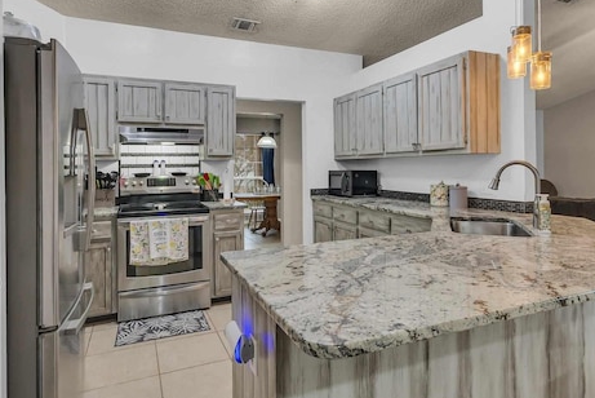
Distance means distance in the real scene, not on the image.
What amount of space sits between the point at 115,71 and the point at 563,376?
421cm

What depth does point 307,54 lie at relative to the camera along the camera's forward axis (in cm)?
461

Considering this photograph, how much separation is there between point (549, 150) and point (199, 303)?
8105mm

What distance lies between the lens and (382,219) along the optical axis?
3416 mm

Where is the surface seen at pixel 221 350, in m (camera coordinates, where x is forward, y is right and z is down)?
(2.79, -0.57, 1.12)

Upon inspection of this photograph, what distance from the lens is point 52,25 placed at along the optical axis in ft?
11.2

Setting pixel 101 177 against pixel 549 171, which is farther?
pixel 549 171

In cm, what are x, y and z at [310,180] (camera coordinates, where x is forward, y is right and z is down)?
(476, 17, -25)

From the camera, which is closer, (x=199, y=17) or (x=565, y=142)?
(x=199, y=17)

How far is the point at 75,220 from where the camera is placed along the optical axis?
1743 mm

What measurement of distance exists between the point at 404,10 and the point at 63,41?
3480mm

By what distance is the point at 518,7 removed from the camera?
8.22 ft

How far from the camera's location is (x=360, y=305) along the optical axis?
0.86m

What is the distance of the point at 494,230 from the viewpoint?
2.43 m

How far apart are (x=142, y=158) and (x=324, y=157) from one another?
2.22 m

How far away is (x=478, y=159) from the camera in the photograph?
10.1 feet

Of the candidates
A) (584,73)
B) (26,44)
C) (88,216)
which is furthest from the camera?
(584,73)

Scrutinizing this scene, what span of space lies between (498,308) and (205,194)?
3.64 metres

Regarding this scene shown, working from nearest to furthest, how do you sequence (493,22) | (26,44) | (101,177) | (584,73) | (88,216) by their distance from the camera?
(26,44) → (88,216) → (493,22) → (101,177) → (584,73)

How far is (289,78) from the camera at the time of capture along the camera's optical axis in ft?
14.9

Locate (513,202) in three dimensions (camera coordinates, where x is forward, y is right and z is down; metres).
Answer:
(2.71, 1.59, 0.02)

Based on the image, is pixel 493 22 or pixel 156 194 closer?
pixel 493 22

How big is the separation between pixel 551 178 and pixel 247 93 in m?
7.22
